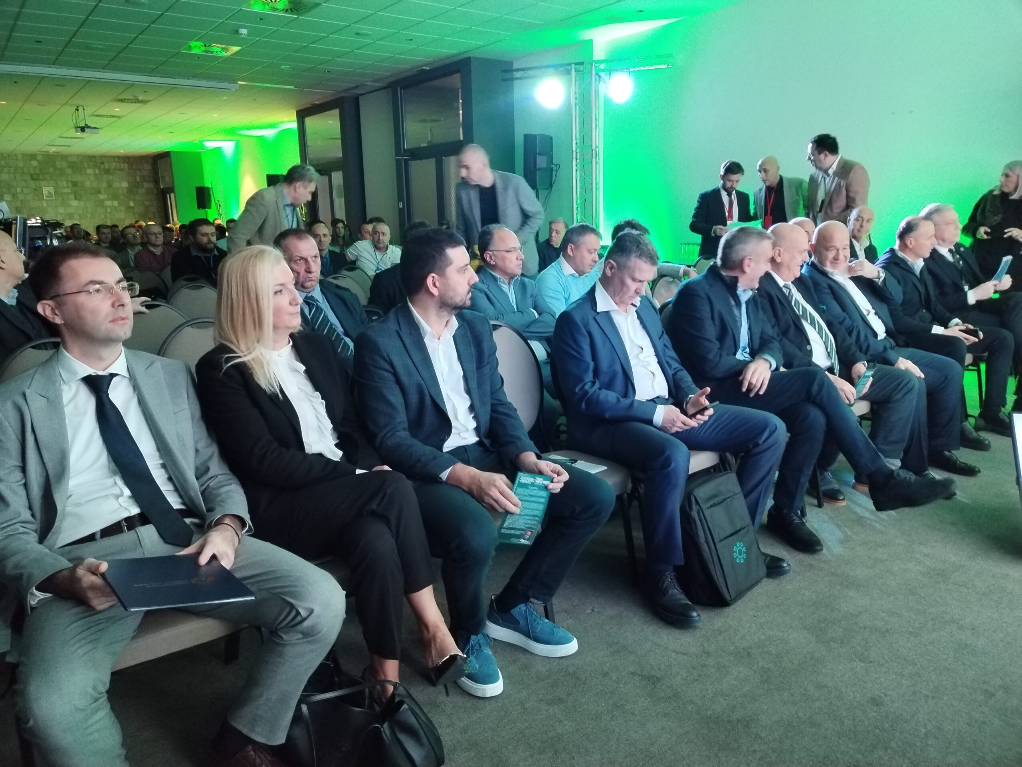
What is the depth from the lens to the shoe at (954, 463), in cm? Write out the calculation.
Edge pixels: (929, 454), (979, 473)
Physical size across the view ≈ 28.4 cm
Apparent size = √((979 − 929)² + (473 − 454)²) = 53 px
Focal length ≈ 770 px
Depth = focal length × physical size / apparent size = 770 × 28.4 / 53 = 412.6 cm
